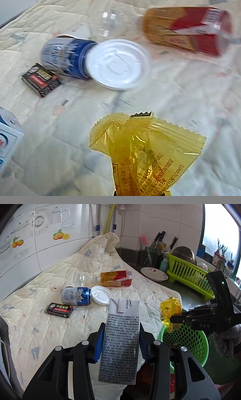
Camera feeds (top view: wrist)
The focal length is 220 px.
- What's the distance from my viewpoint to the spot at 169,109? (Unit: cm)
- 26.8 cm
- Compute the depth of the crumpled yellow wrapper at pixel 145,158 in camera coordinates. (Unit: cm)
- 8.8 cm
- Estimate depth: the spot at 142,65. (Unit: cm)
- 34.3 cm
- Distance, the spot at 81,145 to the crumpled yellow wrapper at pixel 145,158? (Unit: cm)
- 19.6 cm
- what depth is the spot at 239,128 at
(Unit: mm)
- 216 mm
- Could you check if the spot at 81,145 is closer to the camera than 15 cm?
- no
